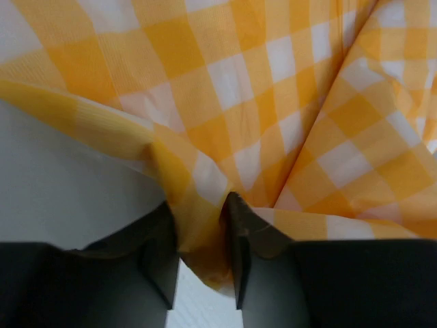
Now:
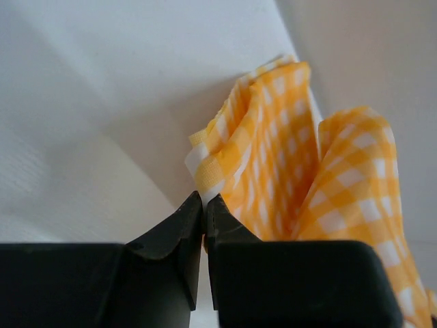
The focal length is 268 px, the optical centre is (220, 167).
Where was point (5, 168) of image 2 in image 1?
out of view
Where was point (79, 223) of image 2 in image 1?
out of view
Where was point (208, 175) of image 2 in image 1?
moved
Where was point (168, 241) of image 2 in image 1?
on the gripper
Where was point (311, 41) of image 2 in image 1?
out of view
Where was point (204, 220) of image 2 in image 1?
on the gripper
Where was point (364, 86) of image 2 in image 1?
out of view
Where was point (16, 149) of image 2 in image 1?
out of view
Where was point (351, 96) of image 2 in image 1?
out of view
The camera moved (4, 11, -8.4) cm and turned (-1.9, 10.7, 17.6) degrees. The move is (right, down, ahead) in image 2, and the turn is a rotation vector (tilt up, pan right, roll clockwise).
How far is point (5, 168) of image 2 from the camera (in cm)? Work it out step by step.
In image 1: out of view, so can't triangulate
Depth by eye ≈ 16.6 cm
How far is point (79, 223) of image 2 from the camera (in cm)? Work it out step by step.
In image 1: out of view, so can't triangulate
Depth by eye ≈ 19.6 cm
